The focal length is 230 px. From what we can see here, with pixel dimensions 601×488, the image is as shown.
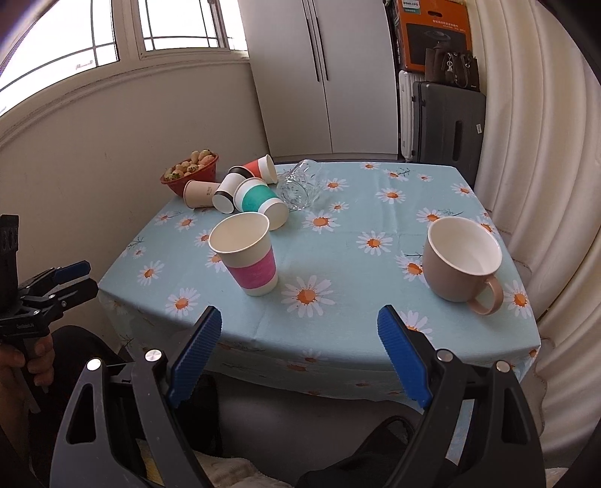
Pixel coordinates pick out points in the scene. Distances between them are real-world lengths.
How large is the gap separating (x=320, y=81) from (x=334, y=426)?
181.9 centimetres

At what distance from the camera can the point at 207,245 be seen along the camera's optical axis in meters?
0.406

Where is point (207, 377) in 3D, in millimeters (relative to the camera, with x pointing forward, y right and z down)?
(600, -281, 397)

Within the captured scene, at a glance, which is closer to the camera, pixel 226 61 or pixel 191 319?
pixel 191 319

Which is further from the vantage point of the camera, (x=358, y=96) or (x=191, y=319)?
(x=358, y=96)

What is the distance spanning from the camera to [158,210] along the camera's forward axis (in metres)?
0.848

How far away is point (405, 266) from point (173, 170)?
64.5 cm

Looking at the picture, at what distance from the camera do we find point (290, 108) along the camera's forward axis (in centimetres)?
147.3

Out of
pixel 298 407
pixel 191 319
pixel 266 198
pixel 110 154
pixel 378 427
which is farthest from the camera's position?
pixel 110 154

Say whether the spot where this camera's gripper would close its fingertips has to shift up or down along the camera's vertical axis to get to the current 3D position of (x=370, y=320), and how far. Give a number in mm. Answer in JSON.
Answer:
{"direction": "down", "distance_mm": 45}

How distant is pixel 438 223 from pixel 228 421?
2.253ft

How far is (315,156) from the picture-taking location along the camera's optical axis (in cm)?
171.2

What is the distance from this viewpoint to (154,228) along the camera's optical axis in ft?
1.648

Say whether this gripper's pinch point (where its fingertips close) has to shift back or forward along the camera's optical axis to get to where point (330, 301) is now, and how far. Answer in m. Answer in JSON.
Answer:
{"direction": "forward", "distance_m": 0.146}

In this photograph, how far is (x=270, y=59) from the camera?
1.217 metres

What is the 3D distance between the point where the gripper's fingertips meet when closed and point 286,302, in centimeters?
16.1

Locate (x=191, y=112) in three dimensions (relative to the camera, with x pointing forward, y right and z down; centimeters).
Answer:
(91.8, -53.5, -68.7)

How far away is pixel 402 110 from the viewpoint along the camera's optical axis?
1243 mm

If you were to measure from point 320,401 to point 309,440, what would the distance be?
0.119 m

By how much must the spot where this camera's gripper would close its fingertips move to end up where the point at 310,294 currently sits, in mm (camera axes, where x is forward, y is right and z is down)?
(161, 16, 20)

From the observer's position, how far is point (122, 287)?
35.7 centimetres

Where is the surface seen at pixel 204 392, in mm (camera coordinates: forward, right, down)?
(540, -274, 418)

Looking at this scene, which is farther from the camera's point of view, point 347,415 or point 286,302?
point 347,415

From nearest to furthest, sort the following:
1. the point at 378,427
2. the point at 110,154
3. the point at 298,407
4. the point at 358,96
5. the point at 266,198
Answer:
the point at 266,198 → the point at 378,427 → the point at 298,407 → the point at 110,154 → the point at 358,96

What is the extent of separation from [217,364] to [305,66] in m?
1.717

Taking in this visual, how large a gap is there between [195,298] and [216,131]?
3.852 ft

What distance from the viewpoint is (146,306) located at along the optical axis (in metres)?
0.313
